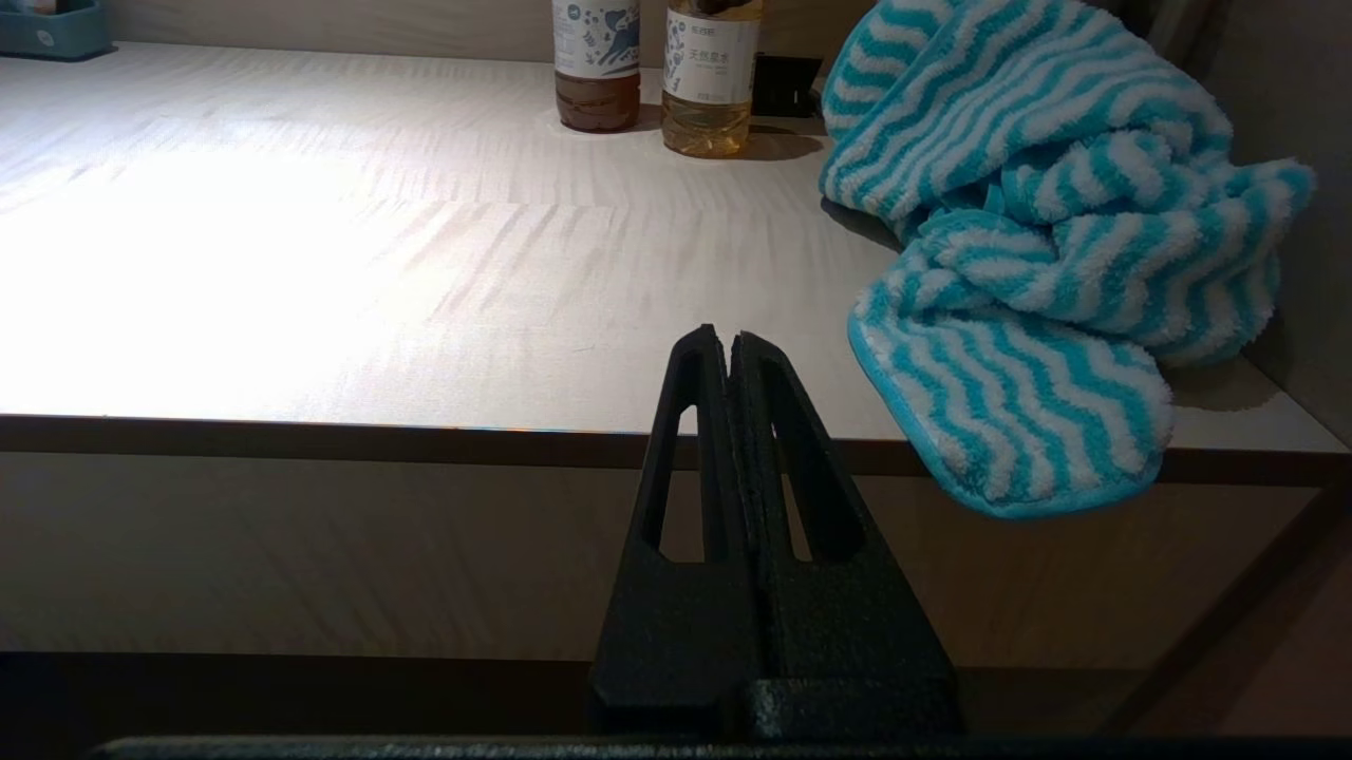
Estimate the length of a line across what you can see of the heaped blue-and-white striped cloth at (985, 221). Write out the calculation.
Physical size ≈ 23.1 cm
Endpoints: (823, 105), (1183, 364)
Size in the image = √((1183 - 823)² + (364 - 105)²) = 443 px
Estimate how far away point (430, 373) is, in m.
0.28
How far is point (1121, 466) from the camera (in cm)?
26.0
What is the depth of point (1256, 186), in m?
0.27
